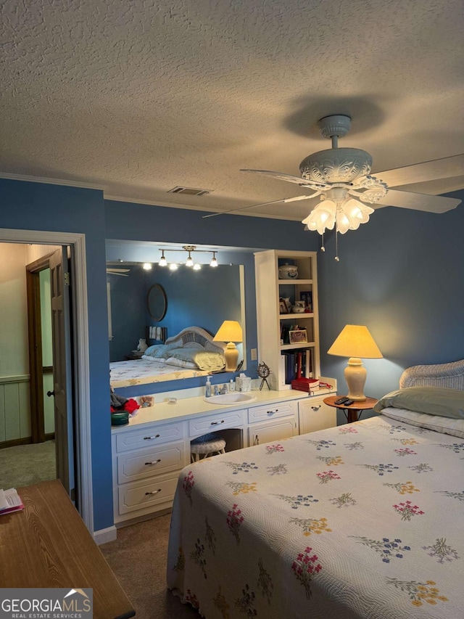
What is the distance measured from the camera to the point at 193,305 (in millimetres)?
3959

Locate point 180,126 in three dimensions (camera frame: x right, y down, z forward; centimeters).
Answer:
(-24, -86, 204)

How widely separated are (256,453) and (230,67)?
6.47 feet

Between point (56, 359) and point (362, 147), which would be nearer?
point (362, 147)

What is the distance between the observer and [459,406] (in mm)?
2807

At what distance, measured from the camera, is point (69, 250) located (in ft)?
9.62

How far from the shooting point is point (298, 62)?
153 cm

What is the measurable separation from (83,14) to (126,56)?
0.73 ft

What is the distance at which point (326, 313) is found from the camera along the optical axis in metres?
4.36

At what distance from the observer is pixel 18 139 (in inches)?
83.4

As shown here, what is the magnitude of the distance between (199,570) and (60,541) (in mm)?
839

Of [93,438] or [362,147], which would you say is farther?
[93,438]

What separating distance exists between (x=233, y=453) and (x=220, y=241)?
1938 millimetres

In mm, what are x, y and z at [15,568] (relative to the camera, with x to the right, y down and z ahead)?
(-724, 866, 1439)

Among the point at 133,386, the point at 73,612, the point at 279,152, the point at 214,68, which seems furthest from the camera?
the point at 133,386

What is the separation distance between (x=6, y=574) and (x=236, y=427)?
2297 millimetres

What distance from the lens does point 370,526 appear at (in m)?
1.70

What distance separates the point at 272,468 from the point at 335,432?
750 mm

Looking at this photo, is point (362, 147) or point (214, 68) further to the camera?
point (362, 147)

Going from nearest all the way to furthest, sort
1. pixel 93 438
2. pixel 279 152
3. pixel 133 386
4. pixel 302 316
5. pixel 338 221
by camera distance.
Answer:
1. pixel 338 221
2. pixel 279 152
3. pixel 93 438
4. pixel 133 386
5. pixel 302 316

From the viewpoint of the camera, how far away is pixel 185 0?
1204 millimetres

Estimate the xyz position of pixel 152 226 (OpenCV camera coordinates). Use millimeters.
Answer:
(-632, -664, 3428)

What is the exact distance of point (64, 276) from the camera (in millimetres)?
2922
